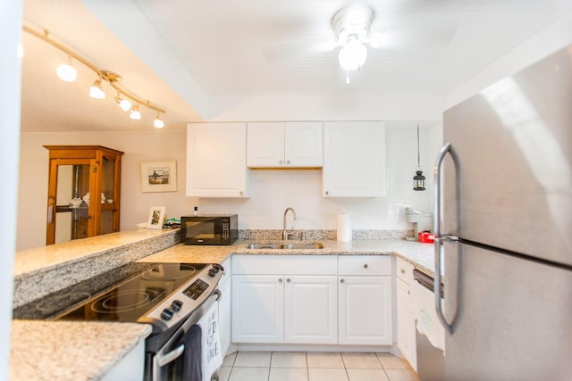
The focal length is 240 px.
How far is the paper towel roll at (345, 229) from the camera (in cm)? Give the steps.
Edge pixels: (344, 213), (344, 242)
Actual size ≈ 31.3 cm
Apparent size = 242 − 213 = 29 px
Depth = focal length × actual size / apparent size = 240 × 31.3 / 29 = 259.0 cm
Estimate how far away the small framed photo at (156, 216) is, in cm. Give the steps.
Edge pixels: (157, 206), (154, 228)
Actual size ≈ 24.3 cm
Apparent size = √((157 − 154)² + (228 − 206)²) = 22 px
Depth = focal length × actual size / apparent size = 240 × 24.3 / 22 = 265.1 cm
